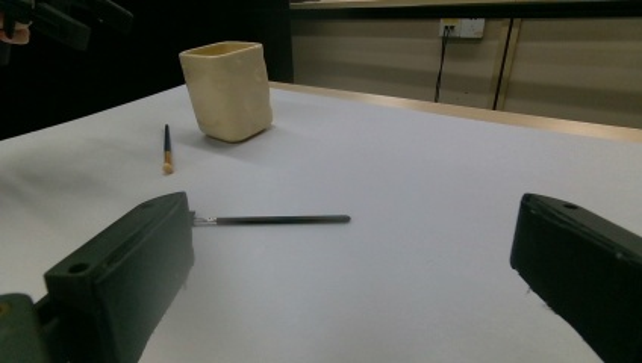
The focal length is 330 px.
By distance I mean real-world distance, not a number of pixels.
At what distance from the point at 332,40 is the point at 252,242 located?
1.592 metres

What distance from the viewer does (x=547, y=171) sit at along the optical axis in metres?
0.312

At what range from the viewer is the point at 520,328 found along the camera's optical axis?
183mm

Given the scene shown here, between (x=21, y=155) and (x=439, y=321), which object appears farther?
(x=21, y=155)

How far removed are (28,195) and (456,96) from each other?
150.1cm

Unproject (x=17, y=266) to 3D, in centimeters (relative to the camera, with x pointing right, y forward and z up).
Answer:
(-23.9, 25.8, -6.7)

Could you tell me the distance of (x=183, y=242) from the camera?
8.4 centimetres

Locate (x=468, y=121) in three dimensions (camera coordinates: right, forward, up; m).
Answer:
(0.193, 0.424, 0.078)

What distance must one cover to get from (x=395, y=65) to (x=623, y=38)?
0.795 m

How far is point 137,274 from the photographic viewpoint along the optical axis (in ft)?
0.212

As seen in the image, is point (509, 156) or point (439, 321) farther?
point (509, 156)

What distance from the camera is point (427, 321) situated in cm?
19.2

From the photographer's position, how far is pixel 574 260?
2.71 inches

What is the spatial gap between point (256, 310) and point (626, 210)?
29.1 centimetres

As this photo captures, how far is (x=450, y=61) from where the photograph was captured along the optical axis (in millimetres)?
1402

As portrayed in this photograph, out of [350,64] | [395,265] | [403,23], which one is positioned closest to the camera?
[395,265]

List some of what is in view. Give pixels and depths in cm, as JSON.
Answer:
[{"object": "wall socket", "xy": [461, 27], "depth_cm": 130.8}]

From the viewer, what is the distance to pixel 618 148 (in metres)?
0.336
